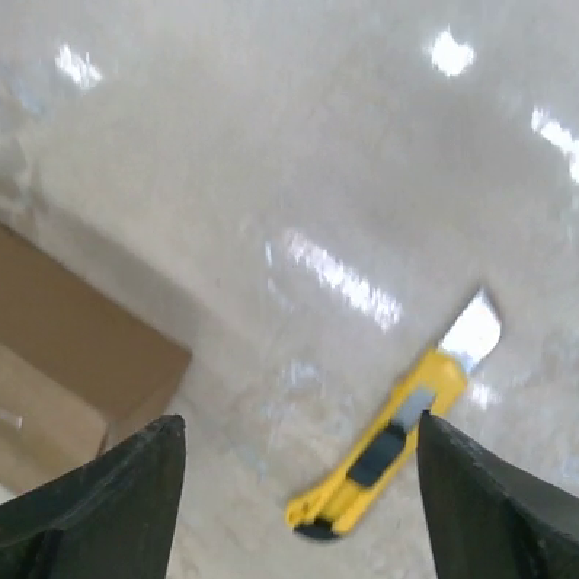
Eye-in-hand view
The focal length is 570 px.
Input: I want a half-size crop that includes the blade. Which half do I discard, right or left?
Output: Left
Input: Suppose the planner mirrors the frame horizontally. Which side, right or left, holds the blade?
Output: Left
